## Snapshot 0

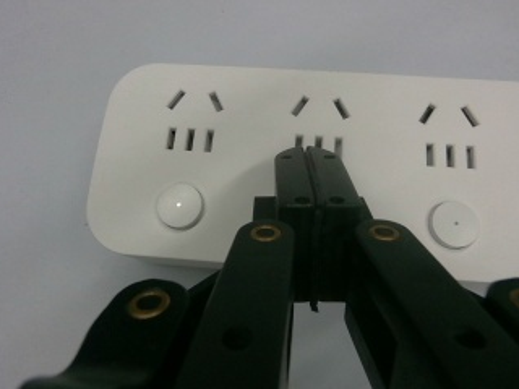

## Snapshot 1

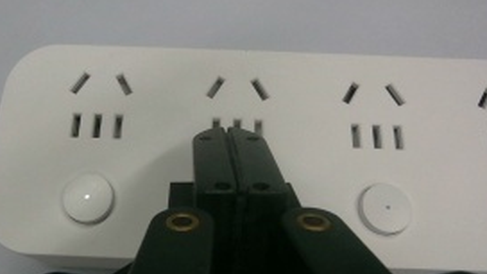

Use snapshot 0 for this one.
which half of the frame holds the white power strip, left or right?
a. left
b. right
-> b. right
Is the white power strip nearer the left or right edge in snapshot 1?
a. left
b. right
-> b. right
